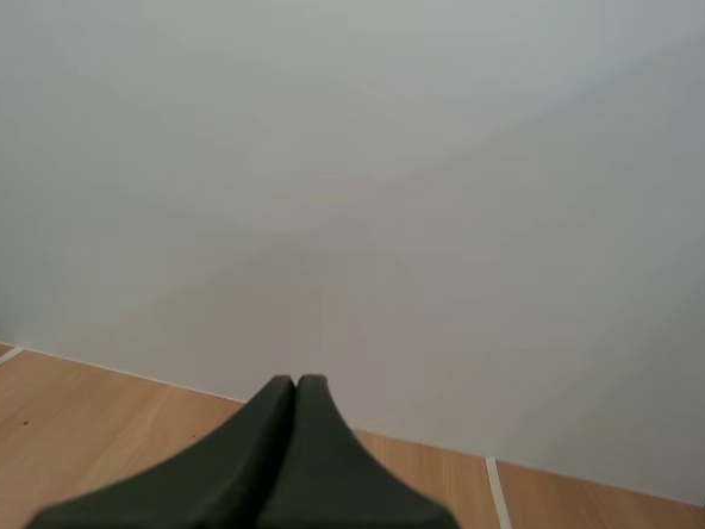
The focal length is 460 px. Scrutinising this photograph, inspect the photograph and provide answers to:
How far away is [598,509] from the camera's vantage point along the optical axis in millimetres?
506

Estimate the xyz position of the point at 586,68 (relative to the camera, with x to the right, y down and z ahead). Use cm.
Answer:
(20.6, -17.2, 40.4)

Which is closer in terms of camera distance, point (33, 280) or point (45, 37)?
point (45, 37)

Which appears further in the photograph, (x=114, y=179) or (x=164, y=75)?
(x=114, y=179)

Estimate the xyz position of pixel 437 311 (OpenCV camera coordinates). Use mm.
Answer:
(92, 51, 500)

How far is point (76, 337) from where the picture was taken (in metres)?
0.57

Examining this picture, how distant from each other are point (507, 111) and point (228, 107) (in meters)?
0.27

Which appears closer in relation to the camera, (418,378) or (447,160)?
(447,160)

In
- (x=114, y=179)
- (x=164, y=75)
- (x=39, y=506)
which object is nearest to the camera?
(x=39, y=506)

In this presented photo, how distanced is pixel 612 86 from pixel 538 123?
0.07 meters

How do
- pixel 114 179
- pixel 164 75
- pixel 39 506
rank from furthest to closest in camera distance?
1. pixel 114 179
2. pixel 164 75
3. pixel 39 506

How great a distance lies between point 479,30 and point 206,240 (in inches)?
13.42

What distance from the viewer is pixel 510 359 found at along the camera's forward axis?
508mm

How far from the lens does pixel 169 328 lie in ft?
1.81

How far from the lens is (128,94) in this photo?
463mm

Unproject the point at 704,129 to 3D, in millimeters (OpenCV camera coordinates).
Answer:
(313, -120, 407)

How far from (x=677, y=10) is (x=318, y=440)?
47.4cm

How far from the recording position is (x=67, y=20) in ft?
1.46

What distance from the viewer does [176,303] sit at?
53.9 cm

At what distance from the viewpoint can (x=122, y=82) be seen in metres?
0.46

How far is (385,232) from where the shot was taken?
47.9 cm

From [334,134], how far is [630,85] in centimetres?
26.9

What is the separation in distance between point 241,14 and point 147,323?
14.10 inches
